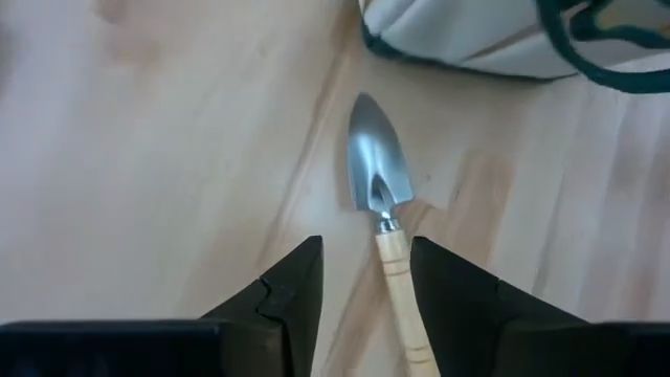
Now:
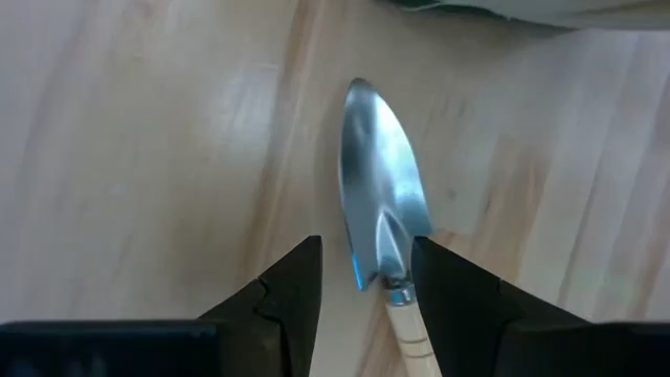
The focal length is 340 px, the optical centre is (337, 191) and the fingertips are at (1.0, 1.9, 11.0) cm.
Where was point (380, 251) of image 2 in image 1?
[372, 197]
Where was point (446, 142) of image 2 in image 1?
[426, 145]
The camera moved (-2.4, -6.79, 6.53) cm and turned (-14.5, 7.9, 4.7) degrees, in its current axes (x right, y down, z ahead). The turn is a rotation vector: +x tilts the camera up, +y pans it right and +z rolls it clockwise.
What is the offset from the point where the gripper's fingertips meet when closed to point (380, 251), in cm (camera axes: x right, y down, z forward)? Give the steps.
Same point in image 1: (372, 197)
Lens distortion: small
Without the rotation = (372, 197) rotated by (14.5, -7.9, -4.7) degrees = (322, 109)
Disparity in y = 109 - 251 = -142 px
Pixels from centre = 109 - 191 = -82 px
Depth = (focal length * move down - pixels from centre * move ahead) / disparity = (340 * (-6.79) - (-82) * 6.53) / (-142) = (-2308.6 - (-535.46)) / (-142) = -1773.14 / (-142) = 12.5 cm
Right of the camera = (x - centre x) * depth / focal length = (380 - 337) * 12.5 / 340 = 1.6 cm
Down from the camera = (y - centre y) * depth / focal length = (251 - 191) * 12.5 / 340 = 2.2 cm
From the fingertips = (right, down, depth) - fingertips = (1.6, 2.2, 12.5) - (1.0, 1.9, 11.0) = (0.6, 0.3, 1.5) cm
Is that point where the fingertips would close? maybe
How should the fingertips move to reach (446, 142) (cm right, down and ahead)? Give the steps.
Same point in image 1: (426, 145)
Lens distortion: small
Without the rotation = (426, 145) rotated by (14.5, -7.9, -4.7) degrees = (374, 49)
Disparity in y = 49 - 142 = -93 px
Pixels from centre = 49 - 191 = -142 px
Depth = (focal length * move down - pixels from centre * move ahead) / disparity = (340 * (-6.79) - (-142) * 6.53) / (-93) = (-2308.6 - (-927.26)) / (-93) = -1381.34 / (-93) = 14.9 cm
Right of the camera = (x - centre x) * depth / focal length = (446 - 337) * 14.9 / 340 = 4.8 cm
Down from the camera = (y - centre y) * depth / focal length = (142 - 191) * 14.9 / 340 = -2.1 cm
From the fingertips = (right, down, depth) - fingertips = (4.8, -2.1, 14.9) - (1.0, 1.9, 11.0) = (3.8, -4.0, 3.9) cm
Is that point where the fingertips would close? no
